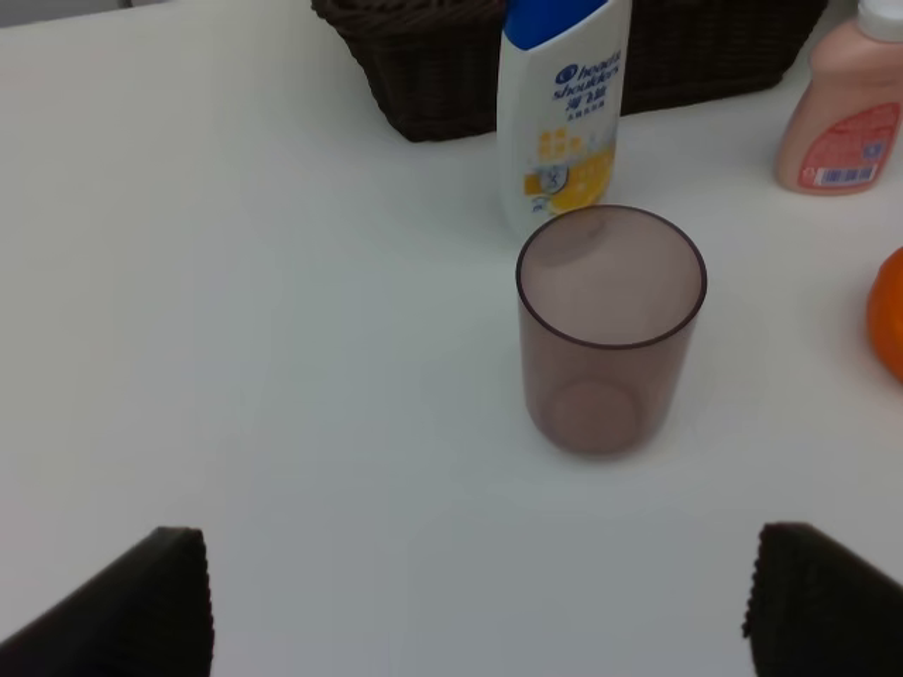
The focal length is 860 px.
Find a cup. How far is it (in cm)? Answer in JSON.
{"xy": [608, 327], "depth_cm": 36.8}
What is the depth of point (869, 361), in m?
0.412
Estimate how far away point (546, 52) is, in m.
0.345
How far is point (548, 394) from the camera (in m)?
0.355
